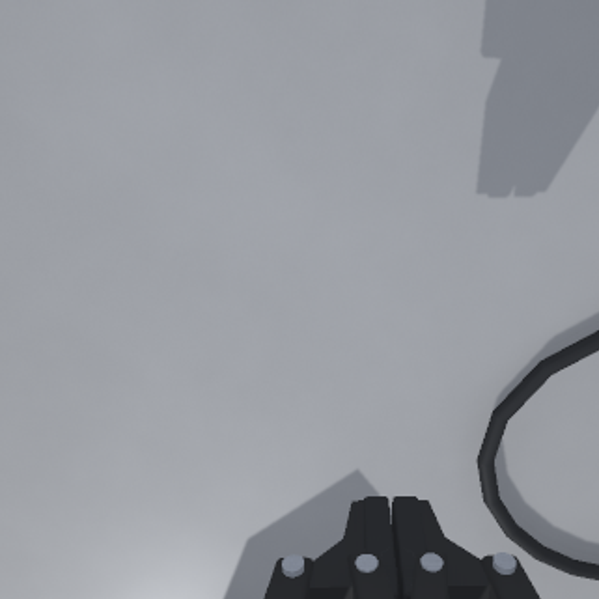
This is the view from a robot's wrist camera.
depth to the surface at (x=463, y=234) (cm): 16
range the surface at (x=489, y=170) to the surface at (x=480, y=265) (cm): 3
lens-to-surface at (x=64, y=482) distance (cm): 19
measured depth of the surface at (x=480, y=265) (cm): 16
